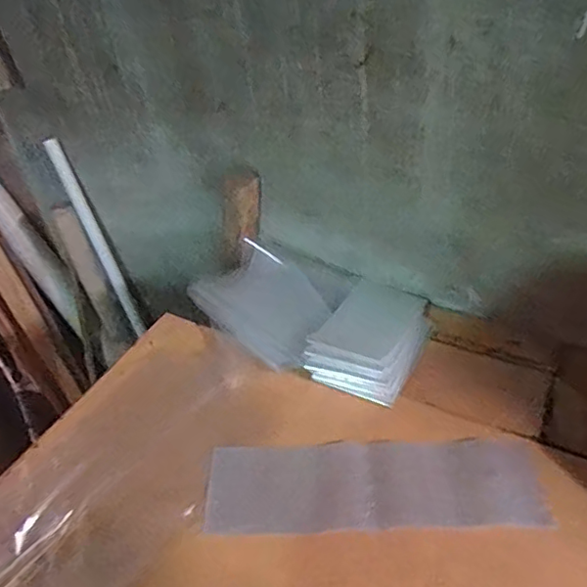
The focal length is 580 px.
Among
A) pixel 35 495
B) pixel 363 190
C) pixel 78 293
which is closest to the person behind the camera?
pixel 35 495

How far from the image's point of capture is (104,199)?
1.212 metres

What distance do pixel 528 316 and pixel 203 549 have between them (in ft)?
1.781

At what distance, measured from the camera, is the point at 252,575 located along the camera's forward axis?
585 millimetres

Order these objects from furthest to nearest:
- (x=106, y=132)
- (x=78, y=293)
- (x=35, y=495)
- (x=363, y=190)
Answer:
1. (x=78, y=293)
2. (x=106, y=132)
3. (x=363, y=190)
4. (x=35, y=495)

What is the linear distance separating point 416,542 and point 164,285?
0.790 meters

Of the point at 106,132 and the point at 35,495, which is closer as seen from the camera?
the point at 35,495

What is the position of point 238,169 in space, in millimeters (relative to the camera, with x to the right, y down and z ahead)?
(-87, -195, 905)

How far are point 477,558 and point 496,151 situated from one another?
1.490 ft

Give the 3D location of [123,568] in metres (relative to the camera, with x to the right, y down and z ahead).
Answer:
(-0.173, 0.280, 0.588)

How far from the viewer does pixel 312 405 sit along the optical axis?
0.740 metres

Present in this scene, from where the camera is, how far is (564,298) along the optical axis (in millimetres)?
822

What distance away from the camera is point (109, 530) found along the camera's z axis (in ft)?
2.039

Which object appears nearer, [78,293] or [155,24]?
[155,24]

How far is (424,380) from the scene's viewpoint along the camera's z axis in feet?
2.495

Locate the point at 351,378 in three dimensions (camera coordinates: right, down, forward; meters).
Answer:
(0.076, 0.111, 0.760)

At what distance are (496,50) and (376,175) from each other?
233 mm

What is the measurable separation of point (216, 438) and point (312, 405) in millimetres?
129

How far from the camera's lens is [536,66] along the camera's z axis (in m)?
0.619

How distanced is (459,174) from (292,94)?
0.252 metres

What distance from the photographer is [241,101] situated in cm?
84.8

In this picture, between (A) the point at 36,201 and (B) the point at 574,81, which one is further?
(A) the point at 36,201

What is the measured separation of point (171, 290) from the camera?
1213 millimetres
